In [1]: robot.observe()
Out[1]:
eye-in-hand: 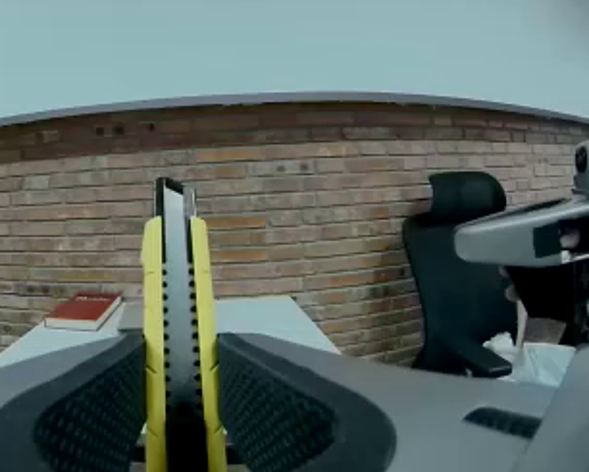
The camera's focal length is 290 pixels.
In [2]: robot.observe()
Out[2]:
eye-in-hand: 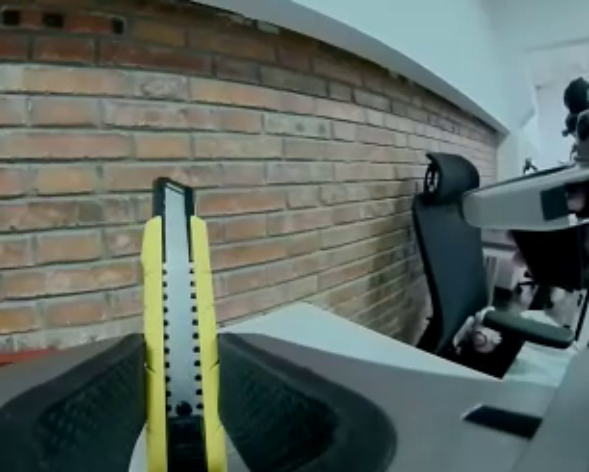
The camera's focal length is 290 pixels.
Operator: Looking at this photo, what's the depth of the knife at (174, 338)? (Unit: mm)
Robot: 97mm
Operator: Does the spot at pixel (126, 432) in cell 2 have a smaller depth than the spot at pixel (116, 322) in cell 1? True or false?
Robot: true
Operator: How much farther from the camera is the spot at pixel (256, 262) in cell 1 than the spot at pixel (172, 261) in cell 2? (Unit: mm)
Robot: 908mm
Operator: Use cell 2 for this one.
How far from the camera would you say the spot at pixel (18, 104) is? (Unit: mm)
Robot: 274mm
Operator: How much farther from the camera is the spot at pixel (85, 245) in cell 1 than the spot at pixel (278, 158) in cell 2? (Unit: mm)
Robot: 151mm
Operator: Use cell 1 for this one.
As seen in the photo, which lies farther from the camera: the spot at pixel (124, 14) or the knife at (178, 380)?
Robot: the spot at pixel (124, 14)
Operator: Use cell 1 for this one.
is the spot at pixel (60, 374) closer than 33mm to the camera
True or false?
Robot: false
